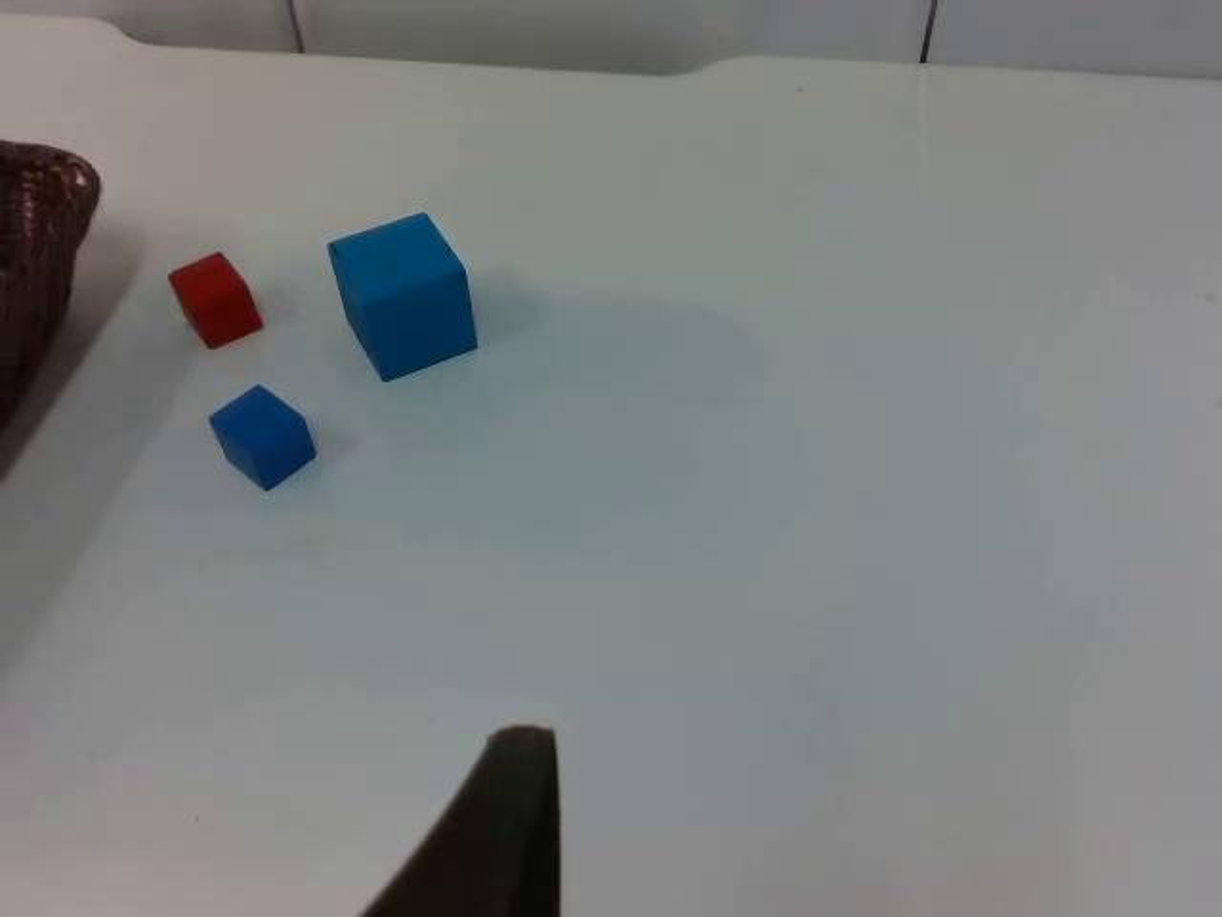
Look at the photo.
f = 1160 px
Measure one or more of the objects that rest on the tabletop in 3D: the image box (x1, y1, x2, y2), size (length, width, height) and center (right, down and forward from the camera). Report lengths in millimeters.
1. small blue cube: [210, 386, 317, 491]; [32, 32, 28]; [-150, -5, 506] mm

